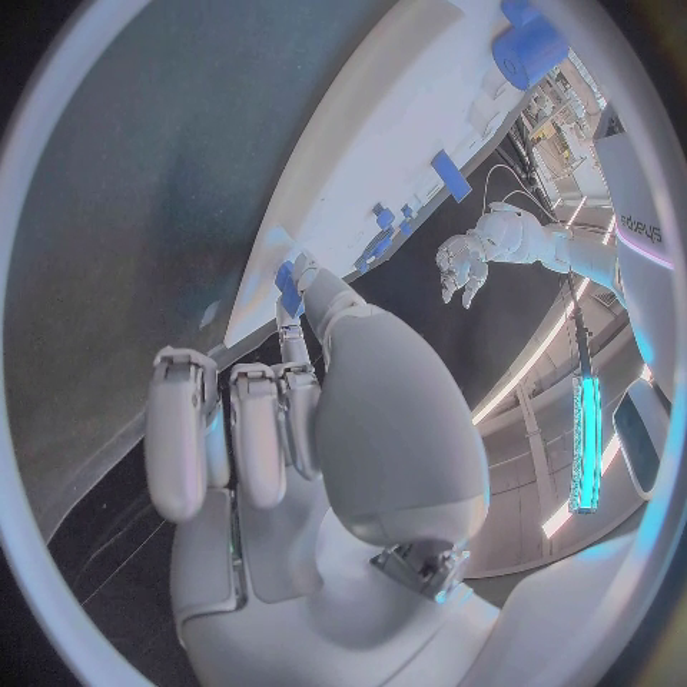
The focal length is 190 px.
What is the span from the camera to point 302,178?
0.228ft

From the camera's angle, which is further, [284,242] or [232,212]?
[284,242]

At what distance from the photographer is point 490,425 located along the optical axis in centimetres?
199.4

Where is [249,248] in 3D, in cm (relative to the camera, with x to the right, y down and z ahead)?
(-4.8, -4.2, 9.4)

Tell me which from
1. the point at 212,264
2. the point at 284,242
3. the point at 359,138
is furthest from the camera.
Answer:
the point at 284,242

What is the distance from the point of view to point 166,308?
70mm

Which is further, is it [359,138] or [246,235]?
[246,235]

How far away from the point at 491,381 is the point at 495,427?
1506 mm

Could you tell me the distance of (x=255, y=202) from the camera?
72mm

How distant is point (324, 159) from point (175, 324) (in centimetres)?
10.0

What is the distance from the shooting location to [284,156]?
0.204 ft

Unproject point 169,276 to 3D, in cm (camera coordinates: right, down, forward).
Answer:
(-7.0, -2.2, 6.0)

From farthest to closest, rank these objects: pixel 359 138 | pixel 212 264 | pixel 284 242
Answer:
pixel 284 242 → pixel 212 264 → pixel 359 138

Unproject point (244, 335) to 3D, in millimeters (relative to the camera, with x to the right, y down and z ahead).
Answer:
(-90, -6, 172)

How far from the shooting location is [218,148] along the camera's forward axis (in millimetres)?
40

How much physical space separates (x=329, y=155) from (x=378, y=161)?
0.033 meters

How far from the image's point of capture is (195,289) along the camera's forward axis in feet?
0.263

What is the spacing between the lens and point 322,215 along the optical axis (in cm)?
9.2

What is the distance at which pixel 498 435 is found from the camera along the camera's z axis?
1881 mm

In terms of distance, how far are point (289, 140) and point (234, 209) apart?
0.031 meters

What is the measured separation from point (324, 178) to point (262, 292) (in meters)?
0.088

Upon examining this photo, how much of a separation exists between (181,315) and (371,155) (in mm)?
116

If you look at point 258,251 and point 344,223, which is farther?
point 344,223
